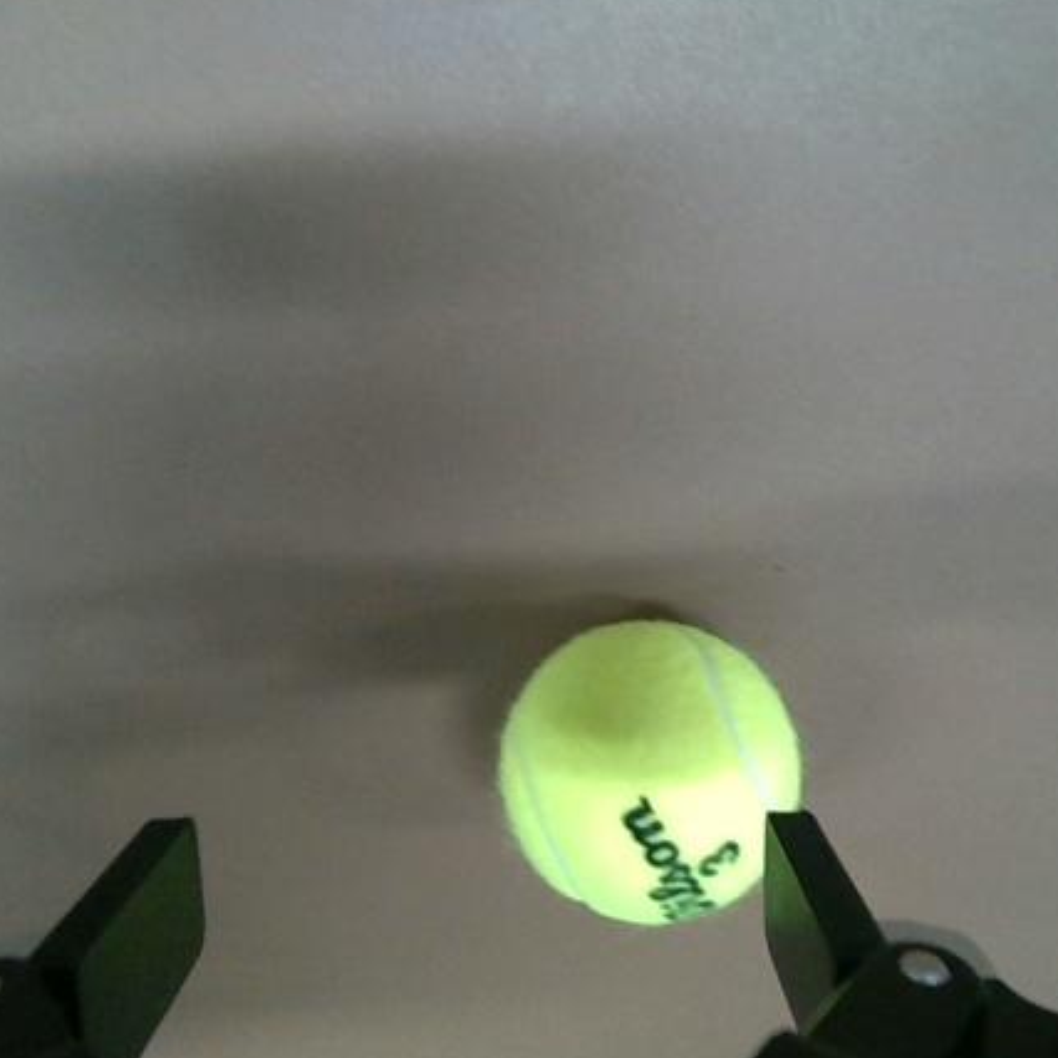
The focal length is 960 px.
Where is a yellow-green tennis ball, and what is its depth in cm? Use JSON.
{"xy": [647, 739], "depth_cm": 19.8}
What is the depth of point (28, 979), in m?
0.107
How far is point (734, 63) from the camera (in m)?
0.195
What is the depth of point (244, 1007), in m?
0.291
